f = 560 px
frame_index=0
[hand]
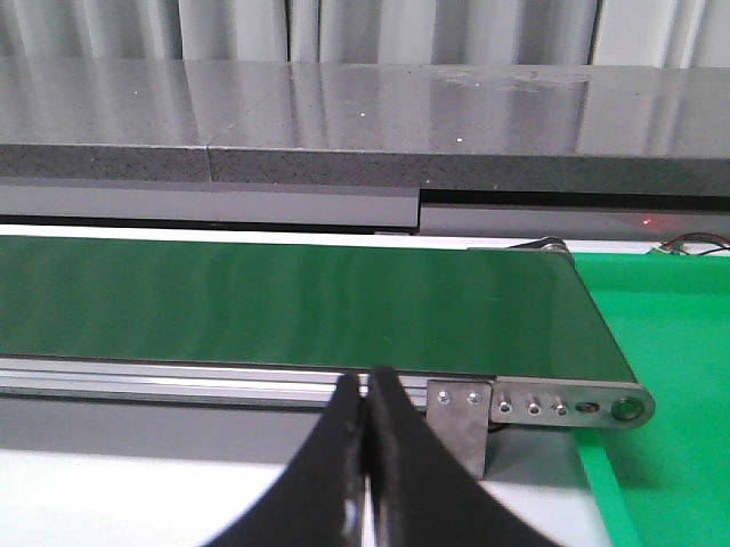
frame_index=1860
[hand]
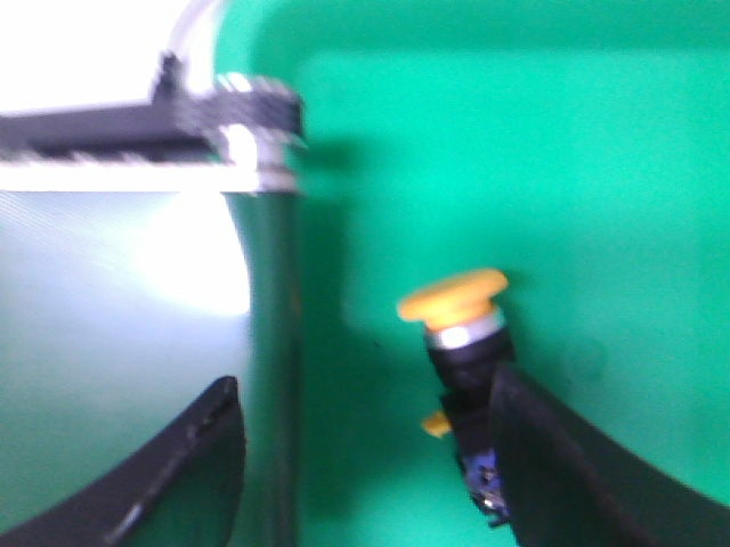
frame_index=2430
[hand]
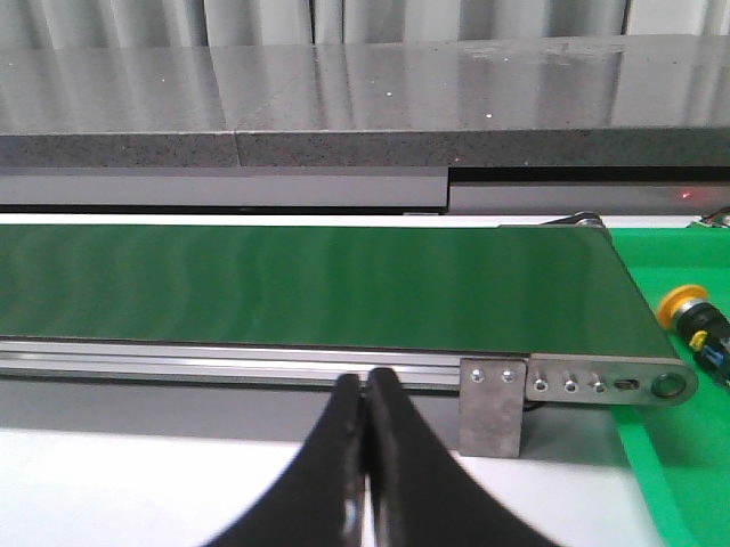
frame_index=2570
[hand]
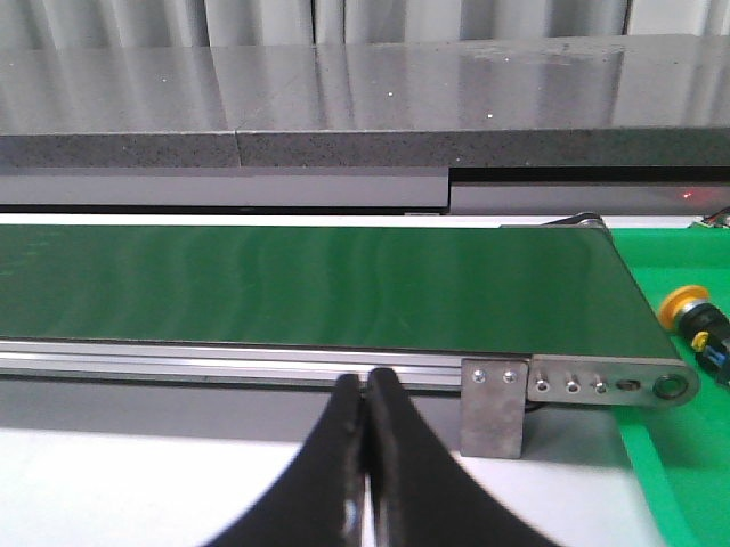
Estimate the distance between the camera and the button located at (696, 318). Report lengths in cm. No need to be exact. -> About 35 centimeters.
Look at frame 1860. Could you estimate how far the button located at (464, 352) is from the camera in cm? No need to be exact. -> About 19 centimeters.
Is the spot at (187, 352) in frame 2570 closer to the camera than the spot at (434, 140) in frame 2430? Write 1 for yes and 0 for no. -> 1
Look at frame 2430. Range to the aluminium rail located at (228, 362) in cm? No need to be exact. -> About 30 centimeters.
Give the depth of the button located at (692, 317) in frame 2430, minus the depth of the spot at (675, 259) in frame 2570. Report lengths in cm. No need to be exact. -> -9 centimeters.
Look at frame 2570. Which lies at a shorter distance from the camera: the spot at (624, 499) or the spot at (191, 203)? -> The spot at (624, 499).
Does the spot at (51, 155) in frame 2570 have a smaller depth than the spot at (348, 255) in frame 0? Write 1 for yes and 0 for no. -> 0
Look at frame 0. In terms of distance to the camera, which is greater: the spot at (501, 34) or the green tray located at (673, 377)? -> The spot at (501, 34).
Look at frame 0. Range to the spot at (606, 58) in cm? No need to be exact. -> About 96 centimeters.
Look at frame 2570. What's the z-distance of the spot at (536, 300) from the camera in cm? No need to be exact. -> About 31 centimeters.
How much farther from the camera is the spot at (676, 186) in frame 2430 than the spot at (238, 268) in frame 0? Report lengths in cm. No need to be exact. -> 14 centimeters.
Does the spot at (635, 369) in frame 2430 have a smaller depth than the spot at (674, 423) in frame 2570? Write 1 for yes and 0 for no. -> 1
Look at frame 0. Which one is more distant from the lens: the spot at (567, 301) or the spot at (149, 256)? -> The spot at (149, 256).
